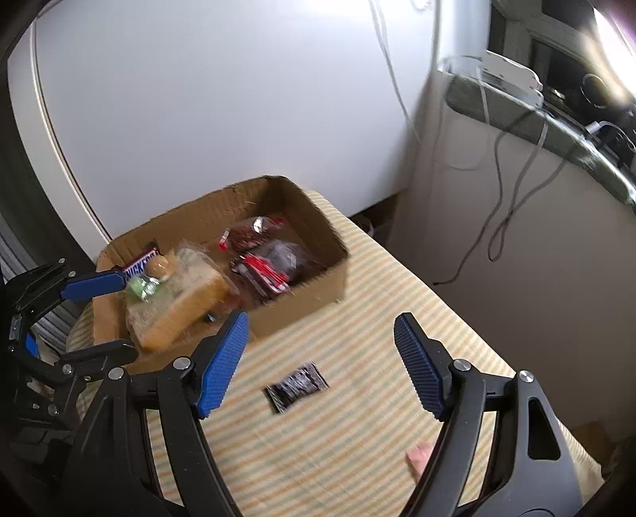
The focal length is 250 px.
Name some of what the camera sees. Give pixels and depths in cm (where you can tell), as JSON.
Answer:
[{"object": "white curved panel", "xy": [198, 119], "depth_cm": 22.8}, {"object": "small black packet", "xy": [297, 387], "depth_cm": 18.3}, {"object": "big bread pack", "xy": [186, 302], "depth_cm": 19.3}, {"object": "cardboard box", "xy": [301, 294], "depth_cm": 19.1}, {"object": "pink wrapper", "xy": [417, 457]}]

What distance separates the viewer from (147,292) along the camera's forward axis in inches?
7.59

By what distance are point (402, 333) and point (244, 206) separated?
260 millimetres

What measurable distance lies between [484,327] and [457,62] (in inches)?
25.67

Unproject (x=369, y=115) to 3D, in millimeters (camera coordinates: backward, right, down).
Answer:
(-375, 89, -237)

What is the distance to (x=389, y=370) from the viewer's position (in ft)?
0.647

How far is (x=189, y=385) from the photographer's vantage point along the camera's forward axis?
0.064 meters

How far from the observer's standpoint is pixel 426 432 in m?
0.154

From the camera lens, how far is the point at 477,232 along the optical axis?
470 mm

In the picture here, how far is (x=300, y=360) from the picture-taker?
8.16 inches

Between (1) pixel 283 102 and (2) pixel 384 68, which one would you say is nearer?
(1) pixel 283 102

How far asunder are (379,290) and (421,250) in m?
0.455

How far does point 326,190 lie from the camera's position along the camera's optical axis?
43.7cm

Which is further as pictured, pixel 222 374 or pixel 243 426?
pixel 243 426

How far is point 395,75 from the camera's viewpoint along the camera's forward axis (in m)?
0.339

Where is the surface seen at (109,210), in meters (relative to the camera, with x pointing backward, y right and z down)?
(-0.214, -0.255, -0.049)

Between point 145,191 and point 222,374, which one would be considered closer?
point 222,374

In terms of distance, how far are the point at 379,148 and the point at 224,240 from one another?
354 mm
